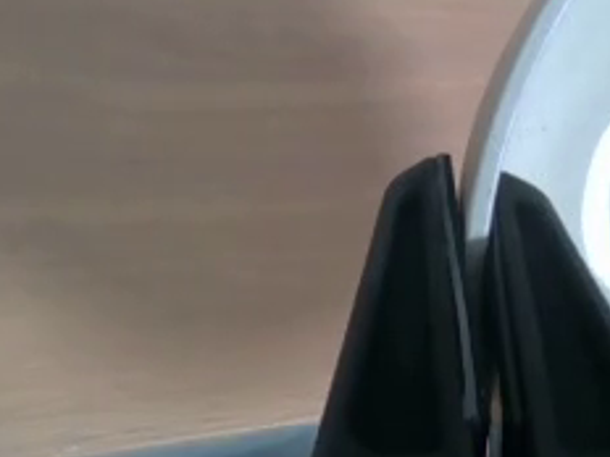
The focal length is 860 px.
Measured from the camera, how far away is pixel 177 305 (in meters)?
0.242

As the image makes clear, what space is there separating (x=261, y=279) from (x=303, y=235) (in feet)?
0.063

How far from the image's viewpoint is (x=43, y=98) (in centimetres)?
24.4

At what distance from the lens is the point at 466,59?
11.68 inches

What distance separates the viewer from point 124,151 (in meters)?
0.248

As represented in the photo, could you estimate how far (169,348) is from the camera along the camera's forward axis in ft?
0.783

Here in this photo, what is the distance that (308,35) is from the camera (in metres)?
0.277

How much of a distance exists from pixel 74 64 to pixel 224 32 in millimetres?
46

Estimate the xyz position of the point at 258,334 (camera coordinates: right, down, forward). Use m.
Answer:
(-0.012, 0.030, 0.247)

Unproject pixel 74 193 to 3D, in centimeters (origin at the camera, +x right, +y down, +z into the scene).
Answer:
(-6.1, -1.0, 24.1)

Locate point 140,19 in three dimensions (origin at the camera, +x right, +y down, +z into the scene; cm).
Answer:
(-4.7, -6.1, 25.9)

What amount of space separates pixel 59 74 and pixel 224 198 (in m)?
0.056

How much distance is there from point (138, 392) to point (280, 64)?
0.108 meters

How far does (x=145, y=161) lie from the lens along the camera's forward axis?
0.818ft

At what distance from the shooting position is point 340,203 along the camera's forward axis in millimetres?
266

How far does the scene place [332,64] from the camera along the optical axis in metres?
0.278
